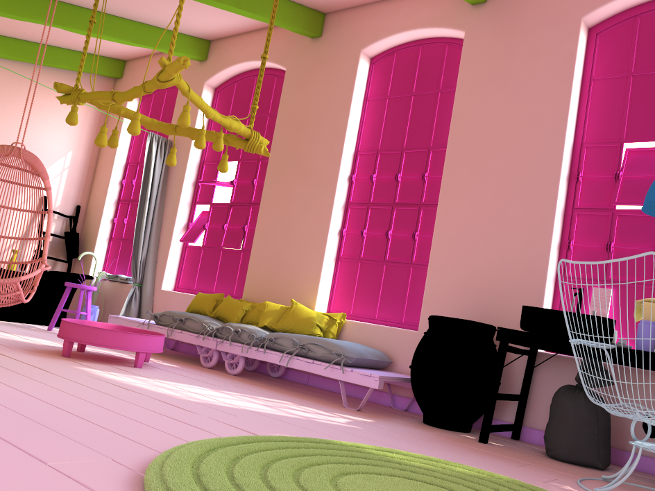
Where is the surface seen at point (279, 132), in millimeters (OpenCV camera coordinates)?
(-553, -1319, 7179)

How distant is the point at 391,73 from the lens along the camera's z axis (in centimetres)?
661

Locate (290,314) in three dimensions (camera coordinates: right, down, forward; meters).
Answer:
(-0.36, 0.67, 5.93)

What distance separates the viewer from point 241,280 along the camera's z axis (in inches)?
290

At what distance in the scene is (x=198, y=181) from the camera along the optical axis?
27.0ft

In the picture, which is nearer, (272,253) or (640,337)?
(640,337)

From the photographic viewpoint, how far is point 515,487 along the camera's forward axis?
2717 mm

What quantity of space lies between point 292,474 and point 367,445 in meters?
0.90

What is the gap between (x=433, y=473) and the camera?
8.87ft

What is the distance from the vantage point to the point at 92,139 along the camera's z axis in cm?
951

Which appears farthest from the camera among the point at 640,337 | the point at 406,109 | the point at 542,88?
the point at 406,109

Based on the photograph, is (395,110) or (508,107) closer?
(508,107)

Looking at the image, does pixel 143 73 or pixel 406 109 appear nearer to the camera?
pixel 406 109

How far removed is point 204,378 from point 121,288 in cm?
383

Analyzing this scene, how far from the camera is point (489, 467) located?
338cm

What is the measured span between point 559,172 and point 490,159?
2.07 ft

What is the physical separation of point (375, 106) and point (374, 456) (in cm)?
456

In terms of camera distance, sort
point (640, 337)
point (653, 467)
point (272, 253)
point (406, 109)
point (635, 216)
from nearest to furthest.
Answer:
point (640, 337) < point (653, 467) < point (635, 216) < point (406, 109) < point (272, 253)

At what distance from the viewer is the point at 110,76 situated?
9.58m

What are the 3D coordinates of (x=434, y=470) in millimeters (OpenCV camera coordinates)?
(491, 1031, 2801)

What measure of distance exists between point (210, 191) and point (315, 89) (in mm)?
2072

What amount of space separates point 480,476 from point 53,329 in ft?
19.9

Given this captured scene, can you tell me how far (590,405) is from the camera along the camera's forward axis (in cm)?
403
